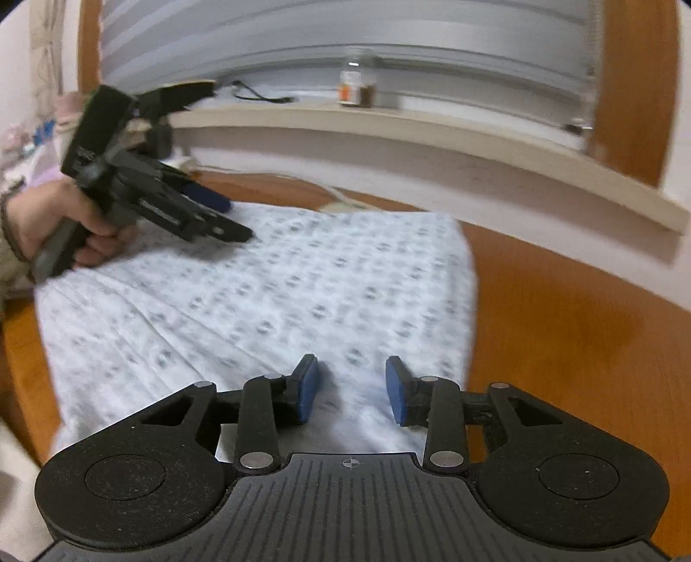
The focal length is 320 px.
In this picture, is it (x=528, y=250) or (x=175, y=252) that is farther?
(x=528, y=250)

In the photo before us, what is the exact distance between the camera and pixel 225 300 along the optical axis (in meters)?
0.172

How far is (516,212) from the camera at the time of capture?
0.293 m

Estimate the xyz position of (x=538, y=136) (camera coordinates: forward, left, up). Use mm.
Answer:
(304, -221, 181)

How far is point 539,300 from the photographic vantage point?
22.7 cm

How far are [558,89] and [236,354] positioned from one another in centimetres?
39.2

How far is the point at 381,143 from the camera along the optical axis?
12.88 inches

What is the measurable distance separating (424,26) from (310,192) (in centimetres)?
25.8

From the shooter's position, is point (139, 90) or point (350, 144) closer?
point (350, 144)

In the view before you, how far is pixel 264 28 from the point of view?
0.358 metres

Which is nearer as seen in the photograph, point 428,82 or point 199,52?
point 428,82

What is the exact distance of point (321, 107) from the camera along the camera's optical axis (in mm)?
300

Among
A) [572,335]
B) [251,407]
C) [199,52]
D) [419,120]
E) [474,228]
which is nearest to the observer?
[251,407]

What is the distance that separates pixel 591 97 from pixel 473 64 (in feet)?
0.459

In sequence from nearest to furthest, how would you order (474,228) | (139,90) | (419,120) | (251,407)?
(251,407) < (419,120) < (474,228) < (139,90)

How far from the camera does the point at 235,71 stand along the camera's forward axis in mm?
422

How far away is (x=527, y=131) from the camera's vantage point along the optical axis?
314 millimetres

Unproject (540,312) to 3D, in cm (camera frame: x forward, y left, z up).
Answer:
(21.6, -14.4, -1.8)

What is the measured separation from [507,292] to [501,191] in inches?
4.73

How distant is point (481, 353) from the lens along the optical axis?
0.184 m

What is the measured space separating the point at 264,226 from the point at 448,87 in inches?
11.29

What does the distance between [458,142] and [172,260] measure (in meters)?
0.259

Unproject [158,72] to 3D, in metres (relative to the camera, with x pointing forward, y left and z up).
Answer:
(0.498, 0.440, 0.487)
